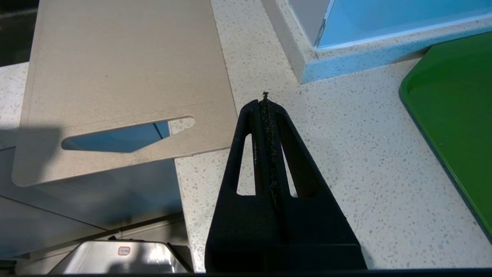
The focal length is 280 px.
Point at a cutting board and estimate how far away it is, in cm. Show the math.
Pixel: (127, 70)
Endpoints: (27, 77), (219, 41)
Span in the image = sqrt((219 - 27)^2 + (77 - 41)^2) = 195 px
Physical span ≈ 25.2 cm
Distance = focal length * physical span / span in the image = 280 * 25.2 / 195 = 36.2 cm
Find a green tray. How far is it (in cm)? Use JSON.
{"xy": [458, 86], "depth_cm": 35.7}
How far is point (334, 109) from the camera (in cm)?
34.4
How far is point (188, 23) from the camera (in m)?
0.41
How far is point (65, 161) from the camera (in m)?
0.31
